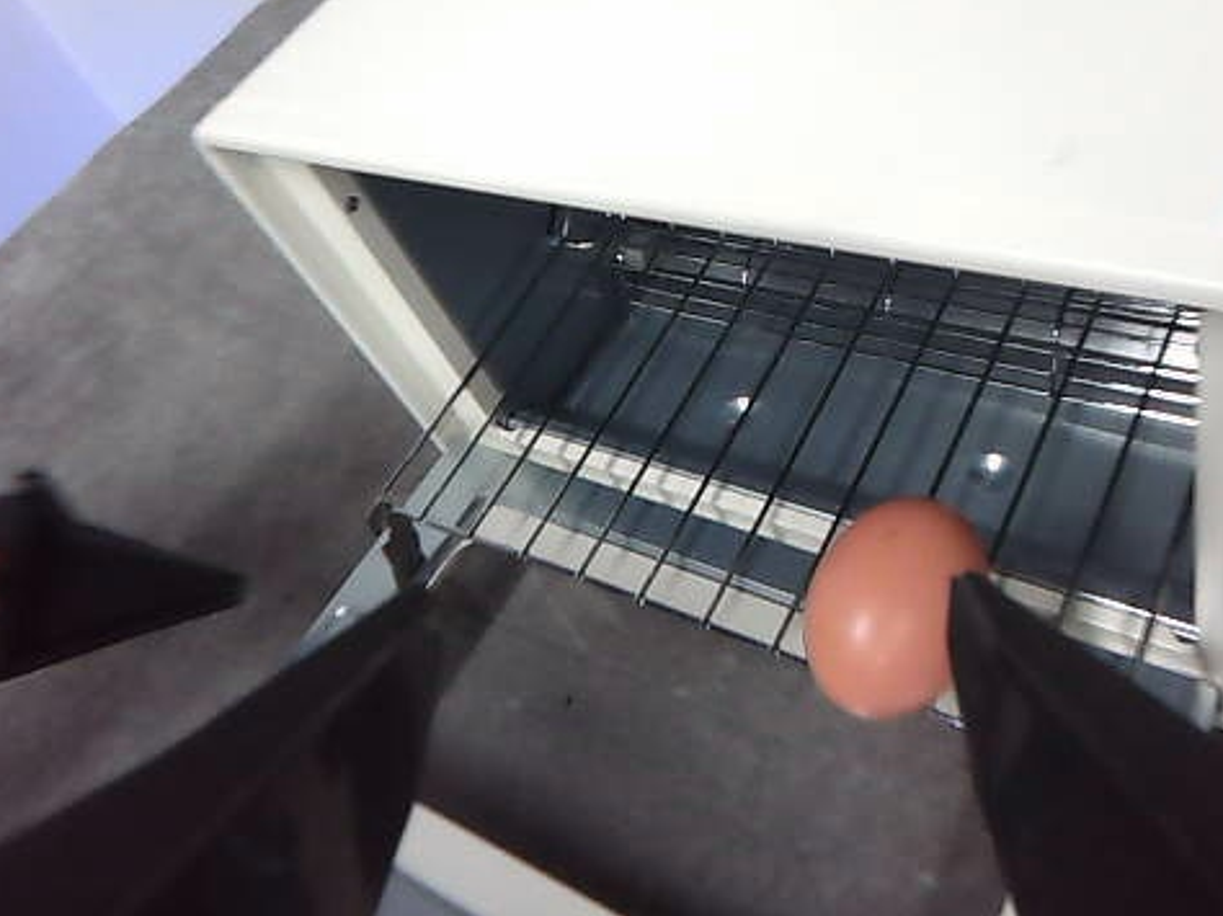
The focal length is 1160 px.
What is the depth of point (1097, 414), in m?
0.41
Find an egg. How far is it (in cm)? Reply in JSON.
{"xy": [891, 607], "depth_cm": 28.6}
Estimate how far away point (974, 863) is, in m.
0.34
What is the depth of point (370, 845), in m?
0.10
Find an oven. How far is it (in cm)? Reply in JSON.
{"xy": [1007, 32], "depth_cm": 26.6}
